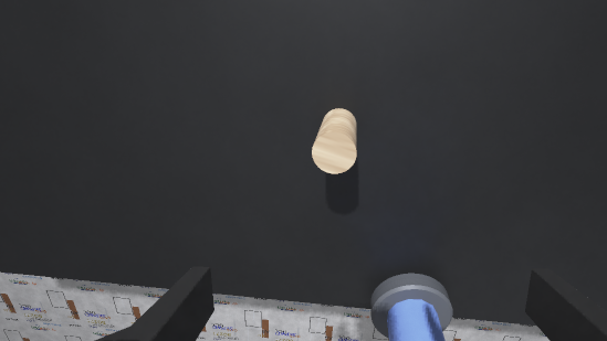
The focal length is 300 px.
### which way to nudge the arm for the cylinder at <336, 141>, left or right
From what I can see, left.

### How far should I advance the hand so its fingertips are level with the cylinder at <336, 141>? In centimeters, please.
Still 11.2 centimeters.

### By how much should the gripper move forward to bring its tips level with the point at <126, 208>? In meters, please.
Roughly 0.208 meters.

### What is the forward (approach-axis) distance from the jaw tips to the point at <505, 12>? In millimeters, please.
Still 158 millimeters.

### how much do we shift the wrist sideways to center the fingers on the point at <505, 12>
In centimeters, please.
Probably 11.3 centimeters right.

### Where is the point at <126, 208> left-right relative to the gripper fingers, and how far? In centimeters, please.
Approximately 23.2 centimeters left.

